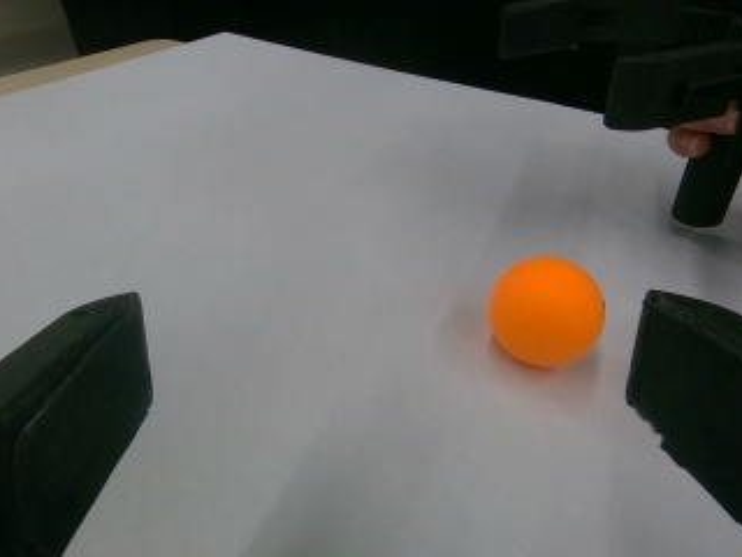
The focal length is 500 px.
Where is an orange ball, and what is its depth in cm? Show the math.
Pixel: (546, 300)
Opposite edges: (547, 258), (547, 367)
Size in the image = 367 - 258 = 109 px
Actual size ≈ 3.9 cm
Depth = focal length * actual size / size in the image = 500 * 3.9 / 109 = 17.9 cm
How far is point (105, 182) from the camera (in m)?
0.28
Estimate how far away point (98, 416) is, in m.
0.07
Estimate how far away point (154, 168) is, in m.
0.30
